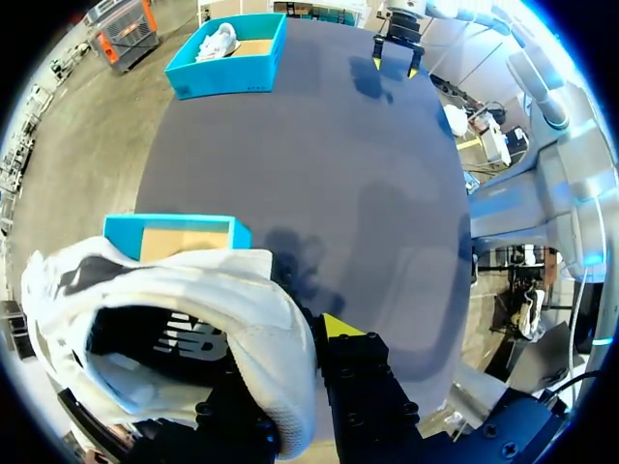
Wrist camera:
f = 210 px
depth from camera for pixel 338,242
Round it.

0.44 m

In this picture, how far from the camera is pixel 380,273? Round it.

0.45 m

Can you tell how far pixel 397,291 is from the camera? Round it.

0.45 m

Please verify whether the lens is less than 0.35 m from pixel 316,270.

No

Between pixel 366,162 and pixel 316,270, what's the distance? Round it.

0.29 m

